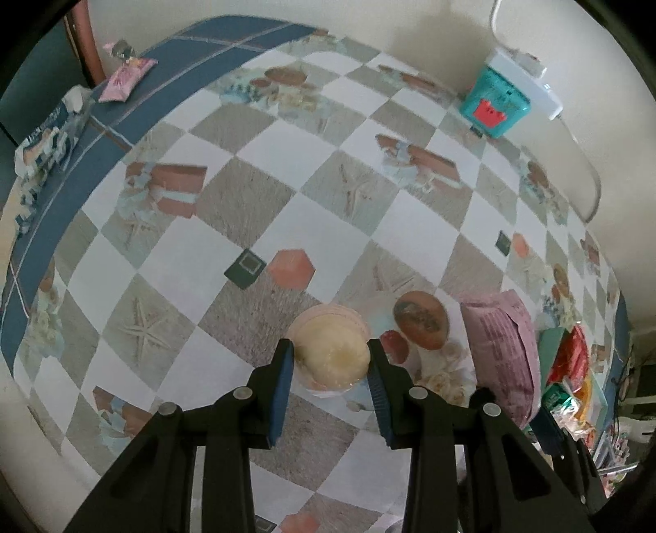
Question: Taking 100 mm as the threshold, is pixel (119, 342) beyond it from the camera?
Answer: yes

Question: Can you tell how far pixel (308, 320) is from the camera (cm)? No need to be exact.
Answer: approx. 12 cm

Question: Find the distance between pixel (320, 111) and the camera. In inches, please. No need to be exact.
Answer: approx. 8 in

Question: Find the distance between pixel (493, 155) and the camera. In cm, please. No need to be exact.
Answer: approx. 25 cm

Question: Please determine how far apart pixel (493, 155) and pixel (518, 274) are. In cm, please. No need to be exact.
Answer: approx. 17 cm

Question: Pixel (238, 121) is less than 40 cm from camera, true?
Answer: yes

